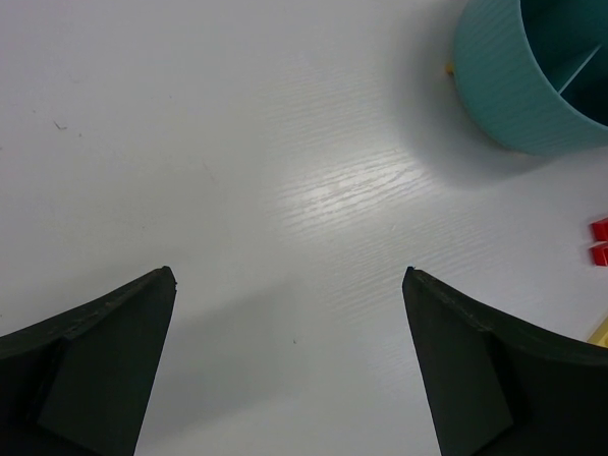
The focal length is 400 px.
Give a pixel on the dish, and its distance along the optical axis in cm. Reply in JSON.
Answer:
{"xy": [516, 87], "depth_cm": 24.1}

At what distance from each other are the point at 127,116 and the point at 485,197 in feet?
0.898

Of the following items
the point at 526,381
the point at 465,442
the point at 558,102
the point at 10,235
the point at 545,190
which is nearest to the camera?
the point at 526,381

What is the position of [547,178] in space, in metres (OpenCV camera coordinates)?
(0.200, -0.040, 0.324)

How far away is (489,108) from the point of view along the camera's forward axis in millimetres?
272

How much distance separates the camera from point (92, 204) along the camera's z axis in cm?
26.9

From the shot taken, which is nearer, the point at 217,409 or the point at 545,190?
the point at 217,409

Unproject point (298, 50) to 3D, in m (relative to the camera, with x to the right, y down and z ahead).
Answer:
(-0.004, -0.132, 0.295)

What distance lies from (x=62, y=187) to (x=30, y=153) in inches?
1.21

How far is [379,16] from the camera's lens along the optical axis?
306mm

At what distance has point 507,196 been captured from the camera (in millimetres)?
318

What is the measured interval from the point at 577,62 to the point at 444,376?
0.734 feet

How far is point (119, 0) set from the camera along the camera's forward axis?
276mm

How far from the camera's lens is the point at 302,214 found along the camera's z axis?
292 millimetres

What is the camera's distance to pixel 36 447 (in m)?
0.074

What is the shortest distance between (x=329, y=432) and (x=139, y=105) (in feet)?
0.886

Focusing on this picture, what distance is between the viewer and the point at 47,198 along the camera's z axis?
26.5 cm
